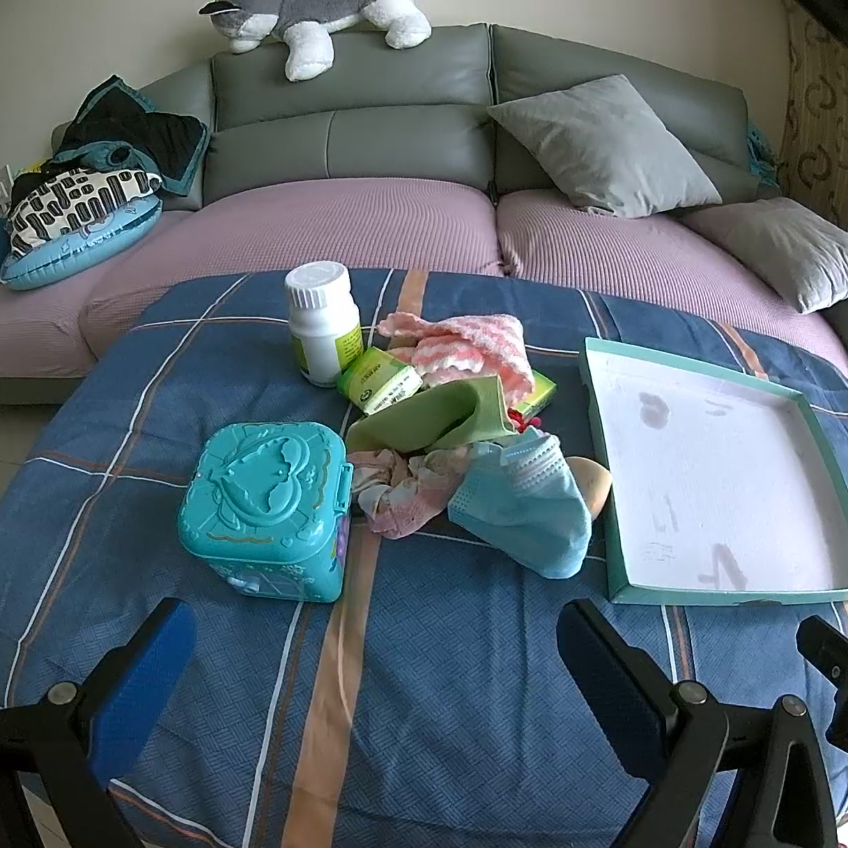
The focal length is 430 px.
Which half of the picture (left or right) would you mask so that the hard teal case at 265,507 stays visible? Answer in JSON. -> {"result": "right"}
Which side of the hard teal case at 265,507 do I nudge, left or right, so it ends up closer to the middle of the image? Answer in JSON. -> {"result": "left"}
